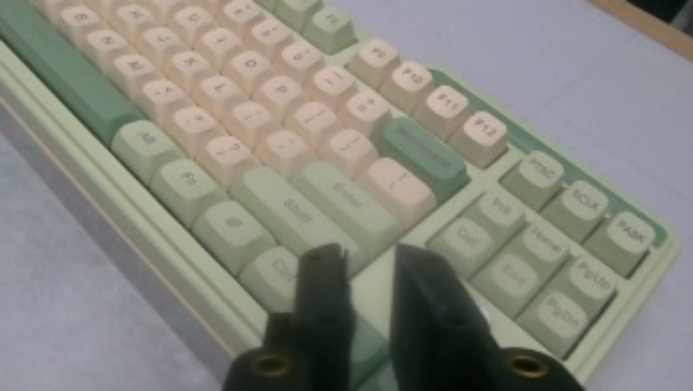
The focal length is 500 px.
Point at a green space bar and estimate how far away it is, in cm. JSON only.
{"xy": [82, 86], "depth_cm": 18.3}
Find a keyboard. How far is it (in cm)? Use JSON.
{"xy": [257, 139], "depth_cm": 18.4}
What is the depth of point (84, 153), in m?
0.176
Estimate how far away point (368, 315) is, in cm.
15.1
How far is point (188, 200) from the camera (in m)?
0.161
